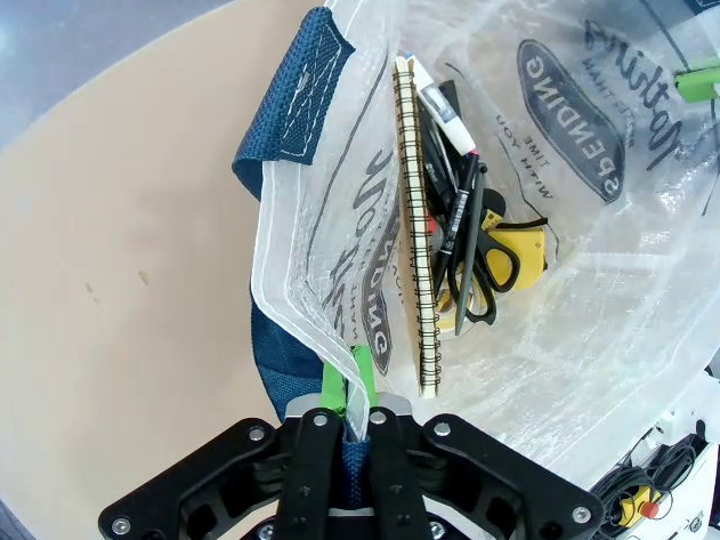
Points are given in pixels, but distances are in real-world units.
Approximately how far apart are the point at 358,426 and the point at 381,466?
0.02 meters

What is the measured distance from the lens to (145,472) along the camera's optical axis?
35.3 centimetres

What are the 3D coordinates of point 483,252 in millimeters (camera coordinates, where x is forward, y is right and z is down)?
(336, 103, -14)

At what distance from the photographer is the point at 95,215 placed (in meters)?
0.32

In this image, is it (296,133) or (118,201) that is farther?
(118,201)

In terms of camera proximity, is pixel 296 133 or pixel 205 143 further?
pixel 205 143

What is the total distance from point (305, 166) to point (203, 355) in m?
0.28

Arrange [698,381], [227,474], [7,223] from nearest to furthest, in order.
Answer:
[227,474], [7,223], [698,381]

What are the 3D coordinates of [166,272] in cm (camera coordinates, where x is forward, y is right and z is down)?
(33.8, -17.1, 0.2)

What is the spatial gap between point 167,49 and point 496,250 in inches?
13.71

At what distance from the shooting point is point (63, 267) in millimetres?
316

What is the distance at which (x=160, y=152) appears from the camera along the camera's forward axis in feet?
1.06

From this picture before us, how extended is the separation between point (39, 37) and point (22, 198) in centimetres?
16.8

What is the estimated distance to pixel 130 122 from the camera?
31.4cm

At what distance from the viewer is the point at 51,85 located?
28.9 centimetres

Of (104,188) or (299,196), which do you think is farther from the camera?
(104,188)

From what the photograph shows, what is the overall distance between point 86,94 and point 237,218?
19.6 cm

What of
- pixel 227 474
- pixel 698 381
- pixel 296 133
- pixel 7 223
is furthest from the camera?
pixel 698 381

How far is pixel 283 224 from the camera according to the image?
0.12m

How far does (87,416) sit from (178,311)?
0.16 m

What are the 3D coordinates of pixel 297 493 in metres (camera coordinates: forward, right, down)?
(0.081, -0.014, 0.049)

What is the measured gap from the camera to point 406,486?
0.279ft

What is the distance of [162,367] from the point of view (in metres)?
0.35
